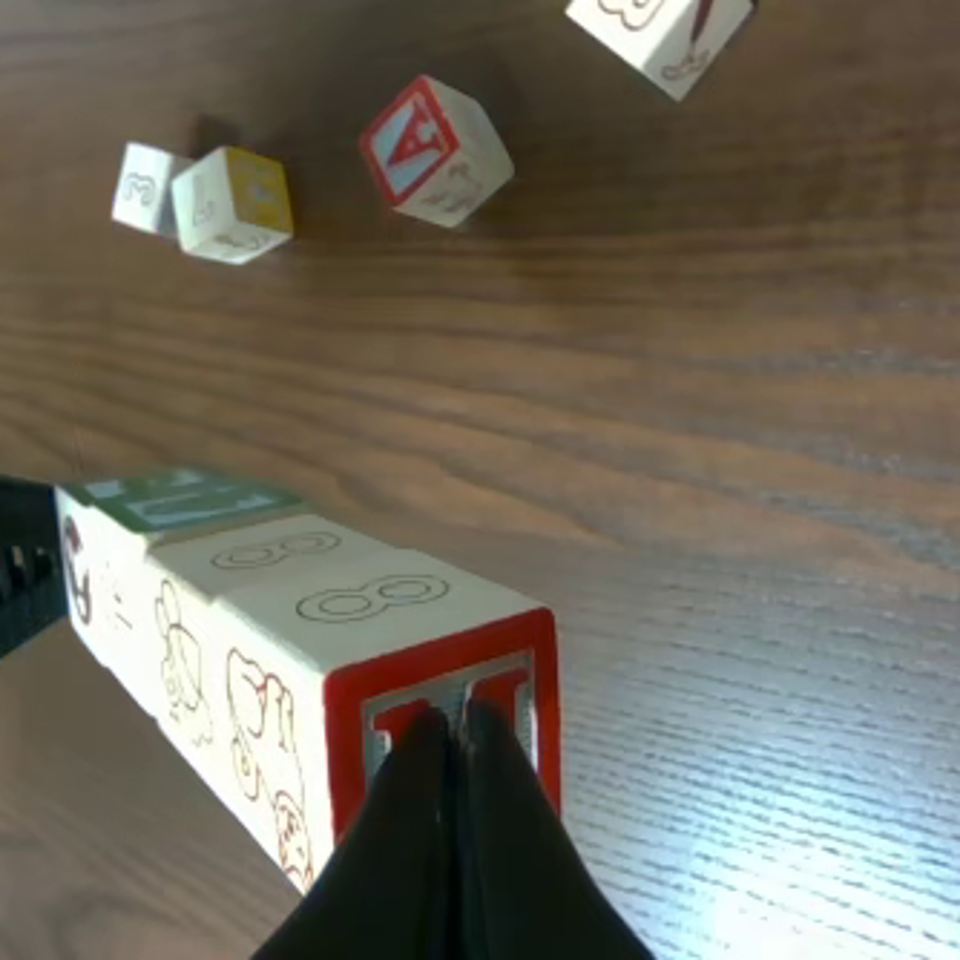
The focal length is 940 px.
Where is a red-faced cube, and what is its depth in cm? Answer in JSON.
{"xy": [435, 156], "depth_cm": 27.1}
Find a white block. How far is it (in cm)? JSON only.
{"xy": [148, 168], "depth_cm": 35.2}
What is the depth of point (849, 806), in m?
0.231
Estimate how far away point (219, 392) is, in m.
0.372
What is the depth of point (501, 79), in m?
0.293
